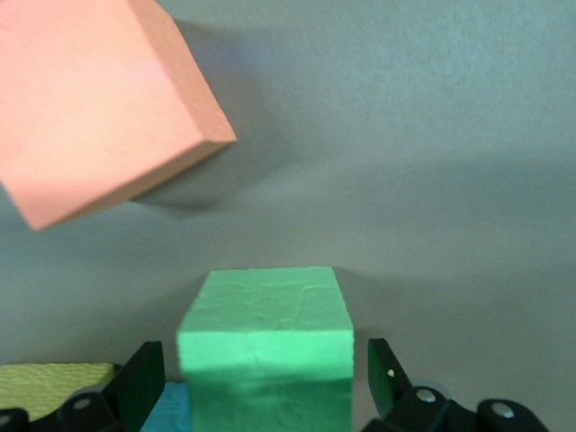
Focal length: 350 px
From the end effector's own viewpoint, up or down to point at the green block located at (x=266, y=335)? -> up
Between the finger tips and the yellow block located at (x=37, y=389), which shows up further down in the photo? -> the yellow block located at (x=37, y=389)
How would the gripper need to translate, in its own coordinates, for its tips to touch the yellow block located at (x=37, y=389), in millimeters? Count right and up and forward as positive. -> [-110, -23, 0]
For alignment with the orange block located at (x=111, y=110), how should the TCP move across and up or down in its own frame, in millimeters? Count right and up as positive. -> [-41, 97]
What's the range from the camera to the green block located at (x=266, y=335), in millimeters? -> 109
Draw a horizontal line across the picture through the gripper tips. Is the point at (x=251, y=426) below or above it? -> below
